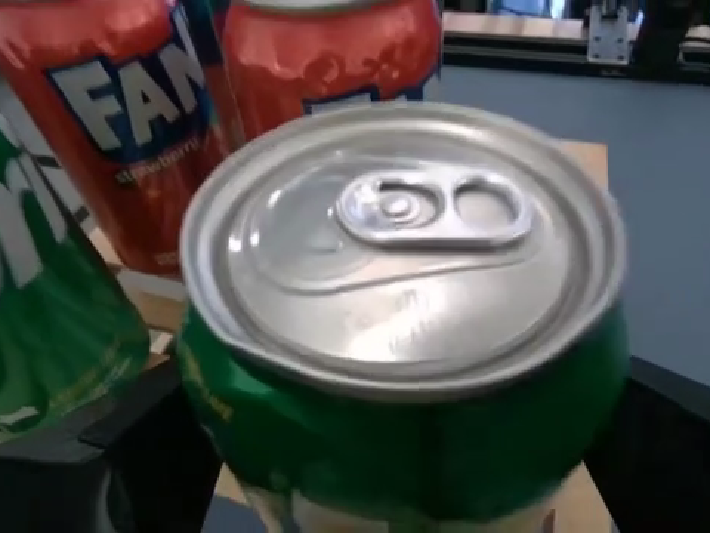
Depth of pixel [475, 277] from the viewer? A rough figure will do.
6 cm
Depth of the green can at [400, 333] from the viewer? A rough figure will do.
6 cm
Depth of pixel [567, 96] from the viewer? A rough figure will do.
66 cm
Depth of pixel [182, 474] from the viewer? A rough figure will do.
8 cm
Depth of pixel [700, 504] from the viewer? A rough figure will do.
7 cm
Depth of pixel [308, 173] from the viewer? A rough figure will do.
8 cm
